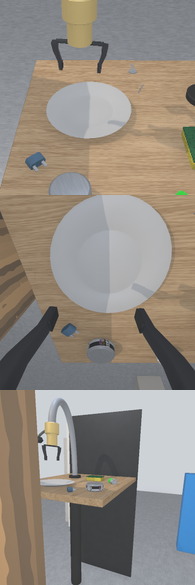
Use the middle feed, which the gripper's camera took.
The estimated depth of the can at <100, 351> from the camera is 34 centimetres.
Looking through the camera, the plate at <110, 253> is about 23 centimetres away.
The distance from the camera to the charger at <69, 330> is 32 centimetres.
